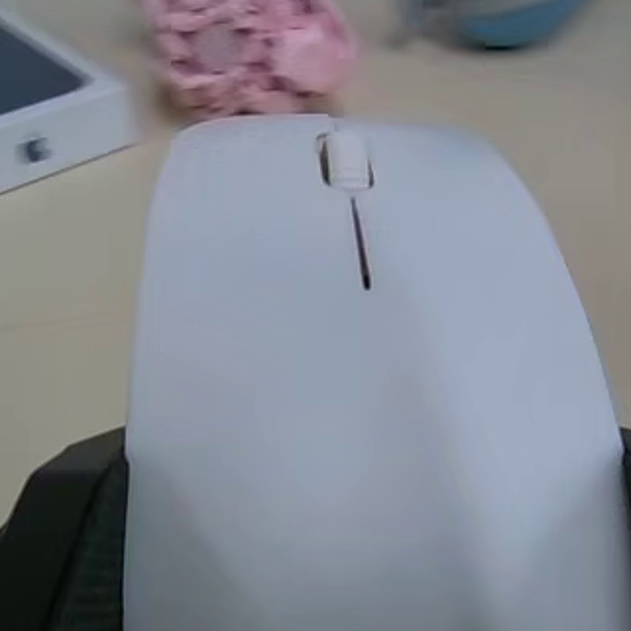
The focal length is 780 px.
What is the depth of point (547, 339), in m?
0.087
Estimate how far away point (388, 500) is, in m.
0.073
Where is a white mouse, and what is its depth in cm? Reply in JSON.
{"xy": [386, 614], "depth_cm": 7.0}
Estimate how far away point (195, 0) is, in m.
0.322
